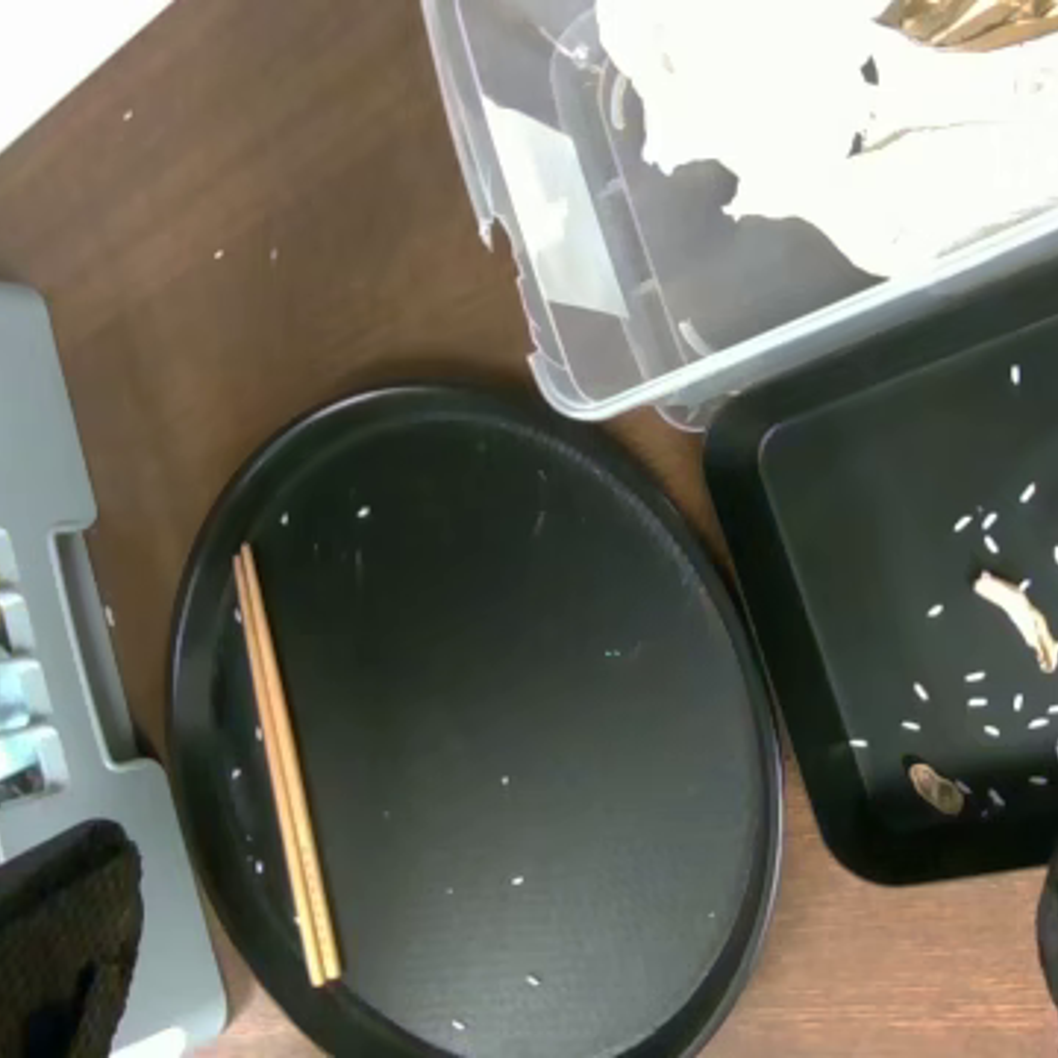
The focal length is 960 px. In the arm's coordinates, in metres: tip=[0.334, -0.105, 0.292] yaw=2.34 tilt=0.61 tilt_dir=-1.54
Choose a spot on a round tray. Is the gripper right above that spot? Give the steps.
Round tray: pixel (539, 730)
Where the gripper would land: (951, 598)
Error right in the picture ≈ -0.181 m
Error up in the picture ≈ -0.074 m
Picture right, in the arm's axes = (cos(yaw), sin(yaw)) = (cos(2.34), sin(2.34)) = (-0.696, 0.718)
Picture up, in the arm's axes = (-sin(yaw), cos(yaw)) = (-0.718, -0.696)
Move = error right × picture right + error up × picture up = -0.181 × (-0.696, 0.718) + (-0.074) × (-0.718, -0.696) = (0.179, -0.078) m
Target = tip + move = (0.334, -0.105) + (0.179, -0.078) = (0.513, -0.183) m
Length of the move = √(0.179² + (-0.078)²) = 0.195 m
Lined up (within 0.02 m)? 0.195 ≥ 0.02, so no
